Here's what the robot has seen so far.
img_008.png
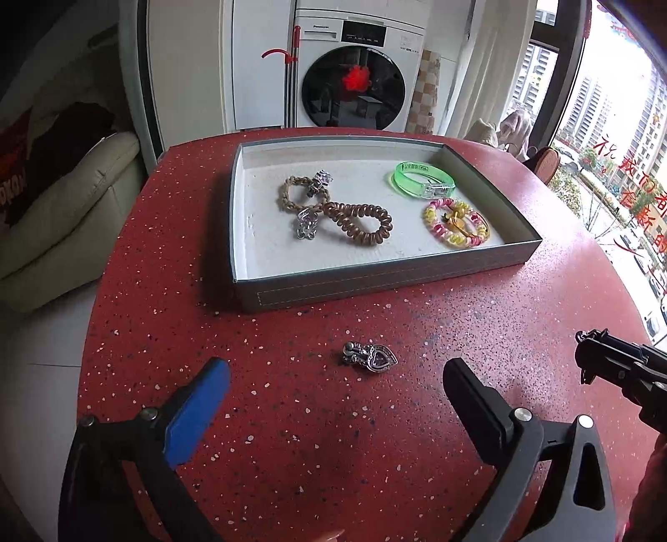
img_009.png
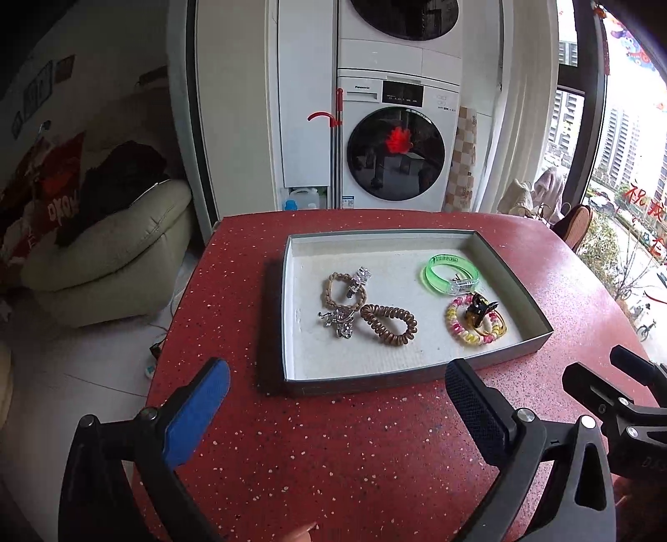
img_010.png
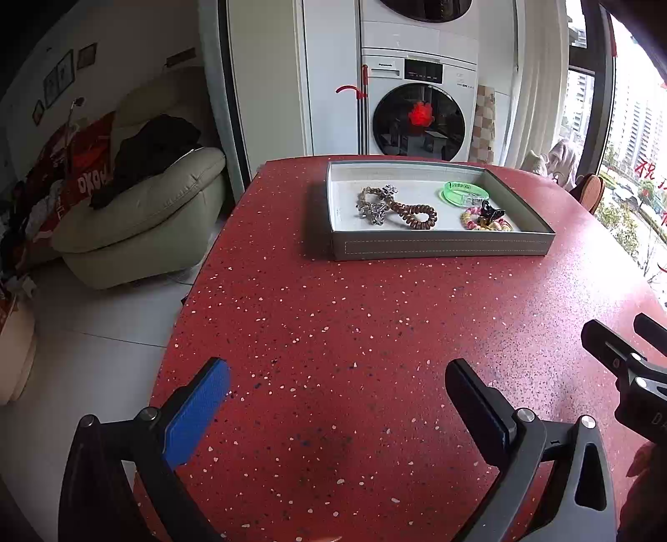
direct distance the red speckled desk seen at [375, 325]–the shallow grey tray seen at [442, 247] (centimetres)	12
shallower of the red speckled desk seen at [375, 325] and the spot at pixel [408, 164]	red speckled desk seen at [375, 325]
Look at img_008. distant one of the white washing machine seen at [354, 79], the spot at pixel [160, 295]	white washing machine seen at [354, 79]
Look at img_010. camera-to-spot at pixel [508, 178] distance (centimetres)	45
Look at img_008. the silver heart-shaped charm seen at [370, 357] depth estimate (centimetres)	16
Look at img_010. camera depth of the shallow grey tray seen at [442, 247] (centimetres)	25
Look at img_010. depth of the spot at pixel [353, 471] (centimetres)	13
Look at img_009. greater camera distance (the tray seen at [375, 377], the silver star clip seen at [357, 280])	silver star clip
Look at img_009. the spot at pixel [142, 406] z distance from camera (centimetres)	65
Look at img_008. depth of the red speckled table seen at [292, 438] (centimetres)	12
